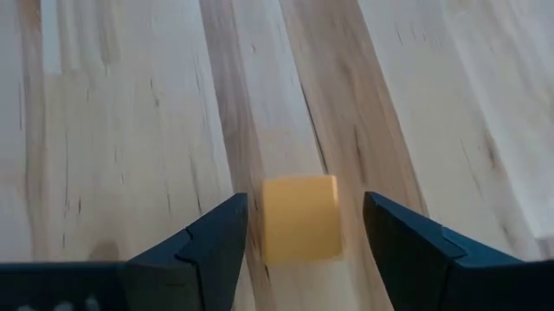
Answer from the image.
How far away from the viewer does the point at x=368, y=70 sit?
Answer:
Somewhere near 14.7 centimeters.
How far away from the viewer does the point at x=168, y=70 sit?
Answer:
Somewhere near 14.6 centimeters.
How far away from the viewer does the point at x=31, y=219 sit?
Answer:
Somewhere near 12.9 centimeters.
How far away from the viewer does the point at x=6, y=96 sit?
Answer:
Somewhere near 14.3 centimeters.
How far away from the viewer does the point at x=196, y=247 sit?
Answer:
Somewhere near 6.4 centimeters.
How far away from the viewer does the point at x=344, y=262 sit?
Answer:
Somewhere near 12.7 centimeters.
